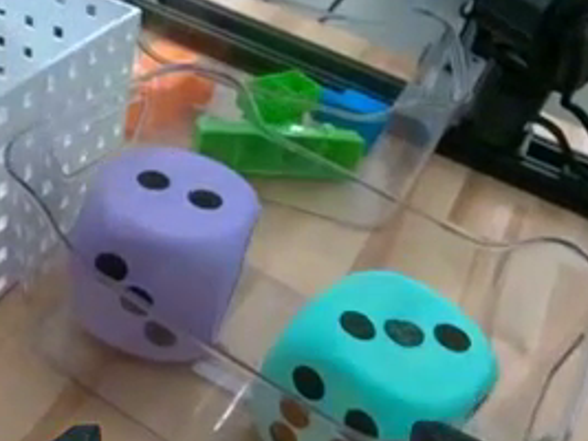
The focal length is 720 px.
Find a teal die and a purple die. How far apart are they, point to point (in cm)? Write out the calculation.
Teal die: pixel (379, 360), depth ≈ 29.0 cm
Purple die: pixel (170, 212), depth ≈ 33.4 cm
Gap across the image ≈ 11.0 cm
Depth gap = 33.4 − 29.0 = 4.4 cm
Straight-line distance = √(gap across the image² + depth gap²) = √(11.0² + 4.4²) = 11.8 cm
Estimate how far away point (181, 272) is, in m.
0.33
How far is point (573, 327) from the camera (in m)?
0.47
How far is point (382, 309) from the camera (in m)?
0.31
